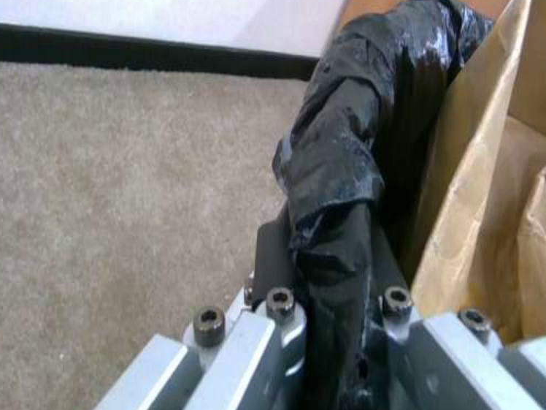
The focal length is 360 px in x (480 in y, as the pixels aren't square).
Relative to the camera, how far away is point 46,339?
1.356ft

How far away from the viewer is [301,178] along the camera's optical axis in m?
0.11

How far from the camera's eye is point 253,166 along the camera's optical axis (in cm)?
69.4

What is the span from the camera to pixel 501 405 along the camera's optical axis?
0.196 feet

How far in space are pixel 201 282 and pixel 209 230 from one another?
2.98 inches

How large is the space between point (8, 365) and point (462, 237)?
46.0cm

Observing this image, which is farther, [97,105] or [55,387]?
[97,105]

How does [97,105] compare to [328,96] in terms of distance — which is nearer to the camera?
[328,96]

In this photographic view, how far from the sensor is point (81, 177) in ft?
1.76

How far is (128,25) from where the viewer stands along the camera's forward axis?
65.5 centimetres

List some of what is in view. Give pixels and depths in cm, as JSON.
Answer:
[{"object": "crinkled black bag", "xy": [348, 138], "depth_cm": 11.2}]

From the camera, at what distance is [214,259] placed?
55.5cm

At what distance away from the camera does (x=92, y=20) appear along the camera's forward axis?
62.3 cm

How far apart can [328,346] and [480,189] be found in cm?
6.3

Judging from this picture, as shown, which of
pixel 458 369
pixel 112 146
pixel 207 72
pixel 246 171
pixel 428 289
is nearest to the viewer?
pixel 458 369

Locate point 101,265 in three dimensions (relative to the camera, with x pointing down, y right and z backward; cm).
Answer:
(6.1, -22.9, -48.2)

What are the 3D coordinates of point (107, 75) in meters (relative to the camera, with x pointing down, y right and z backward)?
(-0.178, -0.303, -0.665)

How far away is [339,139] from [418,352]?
53 mm
